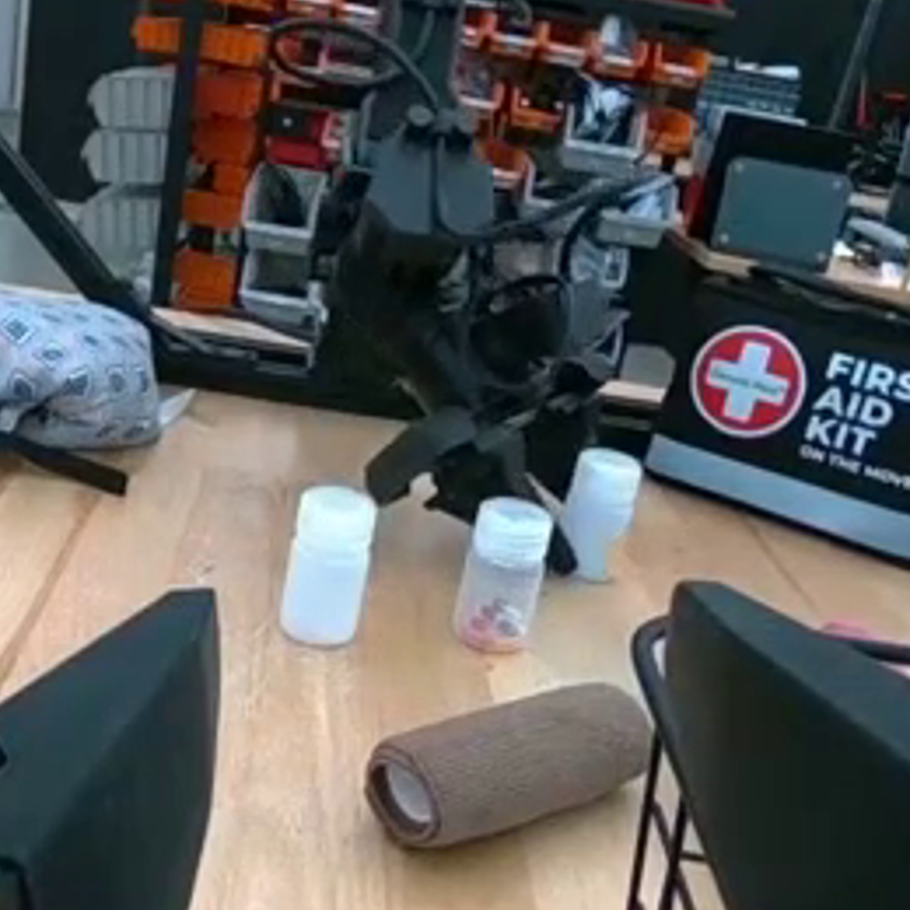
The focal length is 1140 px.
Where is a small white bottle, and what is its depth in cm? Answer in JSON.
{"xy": [610, 477], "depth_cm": 58.9}
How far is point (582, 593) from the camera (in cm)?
56.2
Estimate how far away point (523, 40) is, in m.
2.167
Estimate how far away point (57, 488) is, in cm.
58.0
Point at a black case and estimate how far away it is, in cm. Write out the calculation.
Location: (834, 435)
Endpoints: (787, 519), (865, 302)
Apparent span = sqrt((865 - 787)**2 + (519 - 302)**2) = 231 px
Real span ~ 13.3 cm
Distance = focal length * real span / apparent span = 1140 * 13.3 / 231 = 65.6 cm
